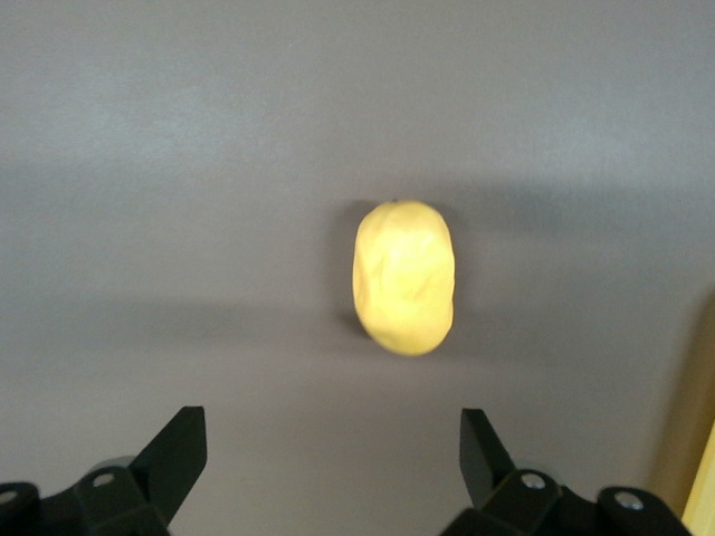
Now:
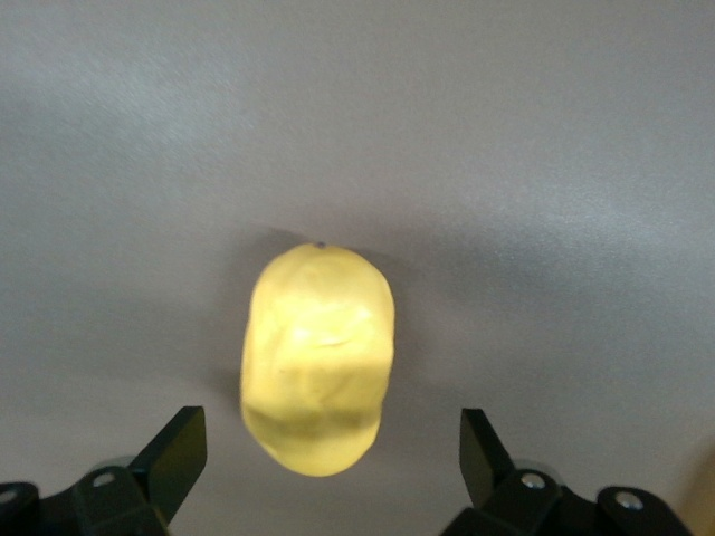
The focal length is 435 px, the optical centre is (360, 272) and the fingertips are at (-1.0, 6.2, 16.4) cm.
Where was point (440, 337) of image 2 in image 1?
[490, 267]
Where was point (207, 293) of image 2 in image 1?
[315, 256]
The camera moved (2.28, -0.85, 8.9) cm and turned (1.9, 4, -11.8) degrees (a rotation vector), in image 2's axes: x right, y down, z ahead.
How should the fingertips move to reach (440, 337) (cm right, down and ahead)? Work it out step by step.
Match in image 1: (490, 267)
Lens distortion: small
Corrected for the turn = (490, 267) rotated by (-1.9, -4, 11.8) degrees = (455, 304)
Disparity in y = 304 − 337 = -33 px
Pixels from centre = 304 − 272 = 32 px
Depth = (focal length × move down − pixels from centre × move ahead) / disparity = (435 × (-0.85) − 32 × 8.9) / (-33) = (-369.75 − 284.8) / (-33) = -654.55 / (-33) = 19.8 cm
Right of the camera = (x − centre x) × depth / focal length = (440 − 360) × 19.8 / 435 = 3.6 cm
Down from the camera = (y − centre y) × depth / focal length = (337 − 272) × 19.8 / 435 = 3.0 cm
From the fingertips = (right, down, depth) − fingertips = (3.6, 3.0, 19.8) − (-1.0, 6.2, 16.4) = (4.6, -3.2, 3.4) cm
Between the fingers? no
